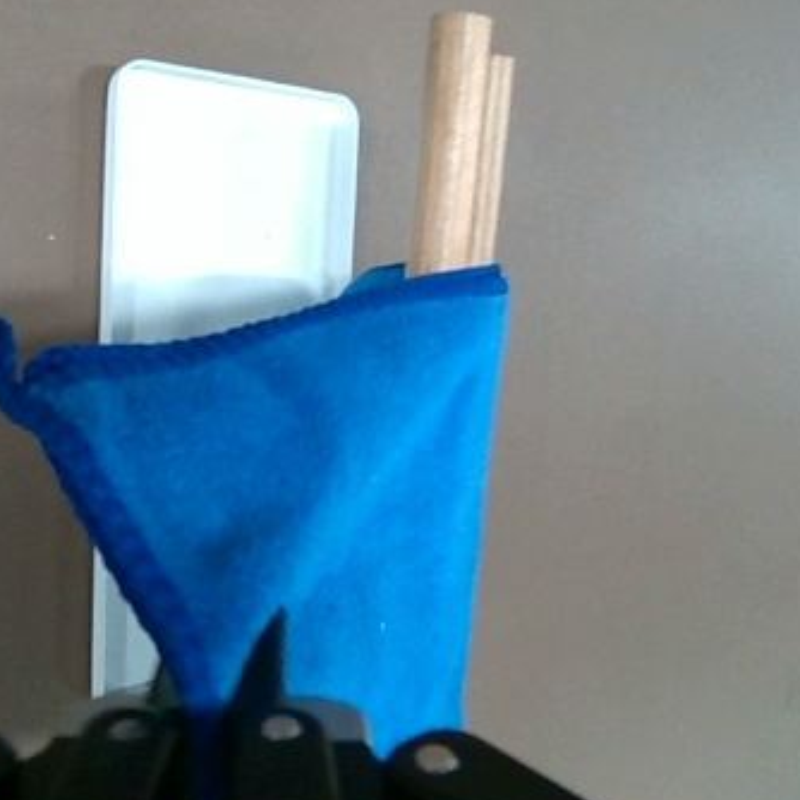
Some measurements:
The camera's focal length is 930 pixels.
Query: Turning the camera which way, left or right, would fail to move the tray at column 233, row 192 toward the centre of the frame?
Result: right
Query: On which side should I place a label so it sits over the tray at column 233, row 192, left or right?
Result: left
